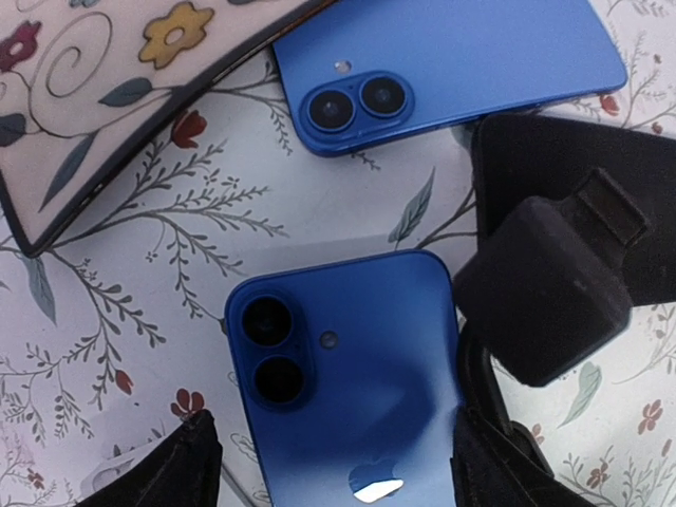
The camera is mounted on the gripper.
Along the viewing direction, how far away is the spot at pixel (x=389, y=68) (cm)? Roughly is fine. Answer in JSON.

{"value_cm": 11}

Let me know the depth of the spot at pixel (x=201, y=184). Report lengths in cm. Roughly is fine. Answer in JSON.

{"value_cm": 12}

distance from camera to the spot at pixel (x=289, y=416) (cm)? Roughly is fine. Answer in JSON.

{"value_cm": 10}

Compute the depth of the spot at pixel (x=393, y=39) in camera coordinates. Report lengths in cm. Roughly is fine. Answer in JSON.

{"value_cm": 11}

